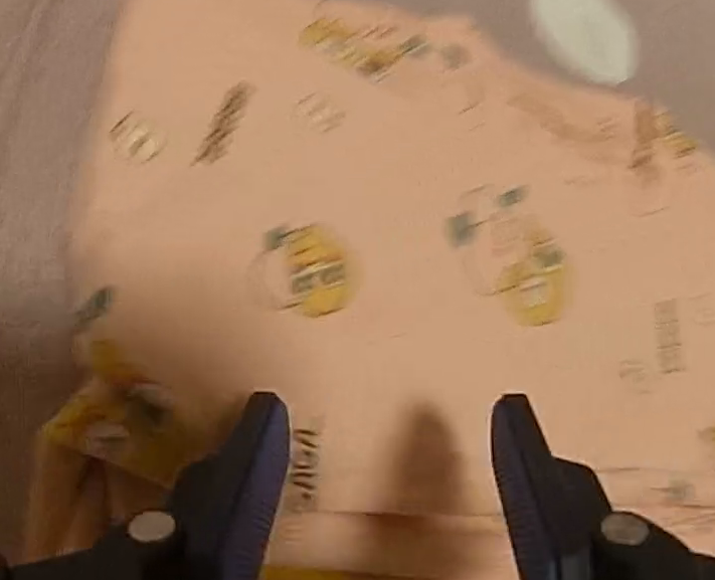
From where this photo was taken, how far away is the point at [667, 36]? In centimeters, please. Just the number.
30.2
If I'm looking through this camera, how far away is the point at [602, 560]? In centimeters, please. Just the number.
7.4
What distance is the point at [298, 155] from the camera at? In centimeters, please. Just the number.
17.5
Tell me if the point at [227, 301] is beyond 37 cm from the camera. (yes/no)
no
